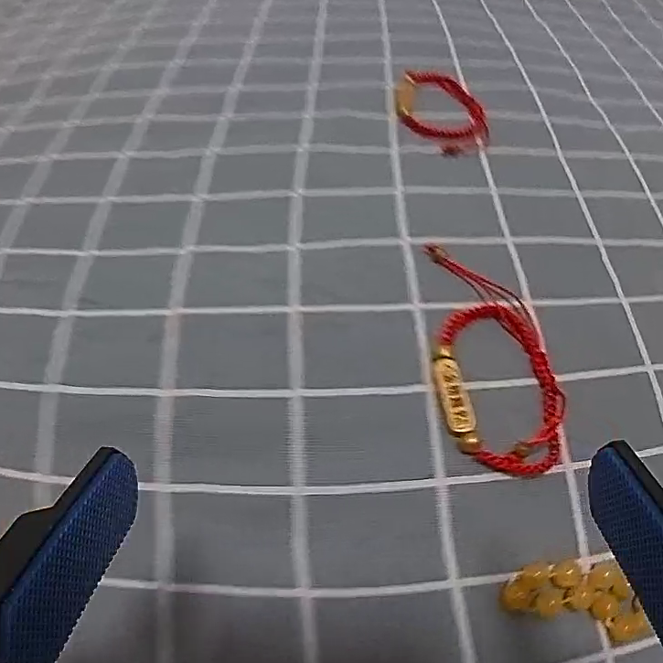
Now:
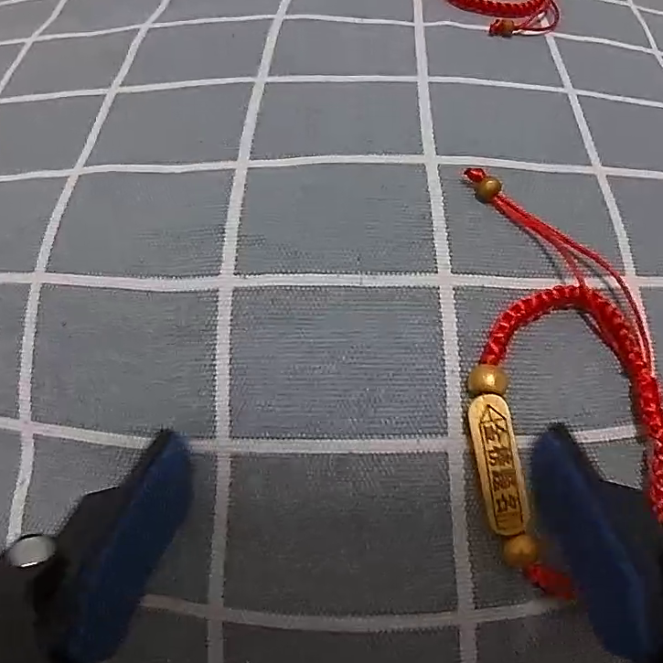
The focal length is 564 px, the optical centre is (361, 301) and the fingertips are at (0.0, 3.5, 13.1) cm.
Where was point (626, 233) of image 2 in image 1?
[525, 276]
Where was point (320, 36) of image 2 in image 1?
[332, 161]
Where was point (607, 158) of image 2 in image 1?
[516, 232]
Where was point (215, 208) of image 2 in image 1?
[279, 270]
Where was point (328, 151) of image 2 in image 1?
[344, 238]
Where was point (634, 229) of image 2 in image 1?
[530, 274]
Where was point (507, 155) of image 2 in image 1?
[452, 234]
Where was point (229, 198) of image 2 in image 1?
[288, 266]
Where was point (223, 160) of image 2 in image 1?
[282, 244]
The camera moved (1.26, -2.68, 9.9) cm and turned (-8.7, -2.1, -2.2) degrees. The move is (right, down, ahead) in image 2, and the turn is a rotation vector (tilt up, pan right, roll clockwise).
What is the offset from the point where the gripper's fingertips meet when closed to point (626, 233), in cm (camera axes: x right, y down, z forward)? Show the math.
Match in image 1: (525, 276)
Lens distortion: too large to triangulate
Estimated depth ≈ 13.8 cm
Right of the camera ≈ 7.1 cm
Down from the camera ≈ -1.8 cm
From the fingertips = (right, down, depth) - fingertips = (7.1, -1.8, 13.8) - (0.0, 3.5, 13.1) = (7.1, -5.3, 0.7) cm
Would closing now pinch that exact spot? no
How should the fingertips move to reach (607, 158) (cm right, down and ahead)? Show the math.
Match in image 1: (516, 232)
Lens distortion: too large to triangulate
Estimated depth ≈ 15.2 cm
Right of the camera ≈ 7.3 cm
Down from the camera ≈ -4.2 cm
From the fingertips = (right, down, depth) - fingertips = (7.3, -4.2, 15.2) - (0.0, 3.5, 13.1) = (7.3, -7.7, 2.1) cm
Would closing now pinch that exact spot? no
